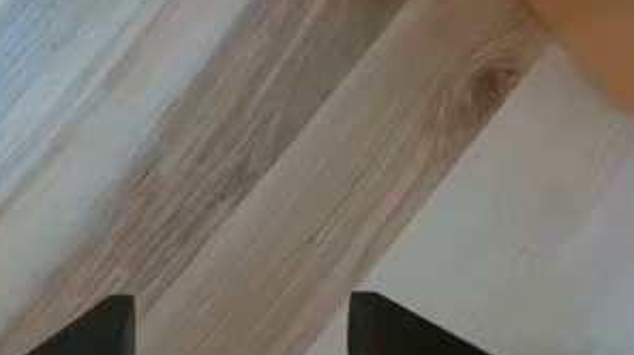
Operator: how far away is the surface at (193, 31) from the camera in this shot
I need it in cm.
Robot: 20.0
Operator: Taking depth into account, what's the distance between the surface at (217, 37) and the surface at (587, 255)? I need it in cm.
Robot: 13.6
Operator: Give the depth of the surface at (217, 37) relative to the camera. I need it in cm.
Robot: 20.2
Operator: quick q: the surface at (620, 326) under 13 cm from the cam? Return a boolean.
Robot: false
